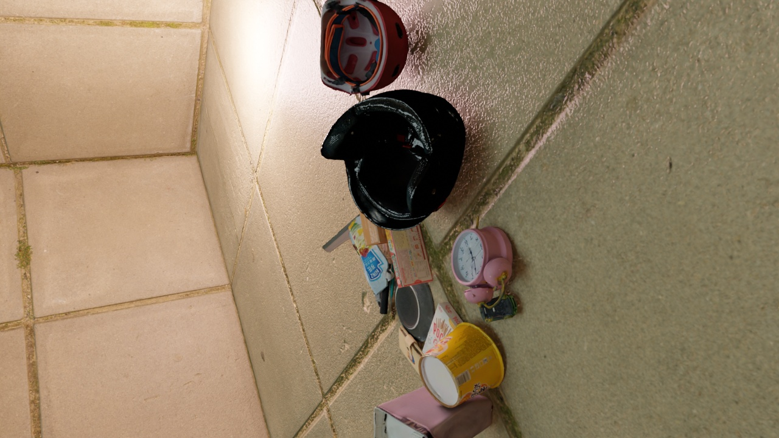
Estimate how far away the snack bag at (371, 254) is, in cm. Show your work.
Endpoints: (356, 216), (386, 287)
True size ≈ 19.2 cm
Apparent size = √((386 - 356)² + (287 - 216)²) = 77 px
Focal length ≈ 560 px
Distance from the camera = focal length × true size / apparent size = 560 × 19.2 / 77 = 139.6 cm
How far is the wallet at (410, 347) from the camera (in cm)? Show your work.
Endpoints: (400, 326), (418, 374)
True size ≈ 12.1 cm
Apparent size = √((418 - 400)² + (374 - 326)²) = 51 px
Distance from the camera = focal length × true size / apparent size = 560 × 12.1 / 51 = 132.9 cm
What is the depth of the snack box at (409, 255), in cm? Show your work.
Endpoints: (403, 229), (416, 284)
True size ≈ 12.4 cm
Apparent size = √((416 - 403)² + (284 - 229)²) = 57 px
Distance from the camera = focal length × true size / apparent size = 560 × 12.4 / 57 = 121.8 cm
